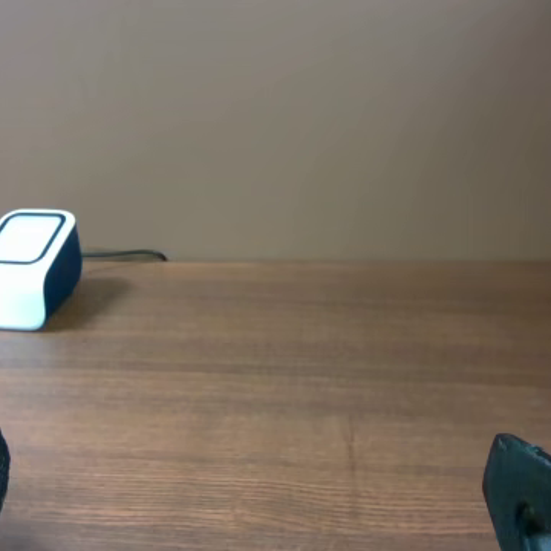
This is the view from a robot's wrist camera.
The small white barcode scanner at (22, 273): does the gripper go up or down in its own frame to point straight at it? Down.
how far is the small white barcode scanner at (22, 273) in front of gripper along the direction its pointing Approx. 362 millimeters.
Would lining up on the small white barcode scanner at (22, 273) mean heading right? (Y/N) N
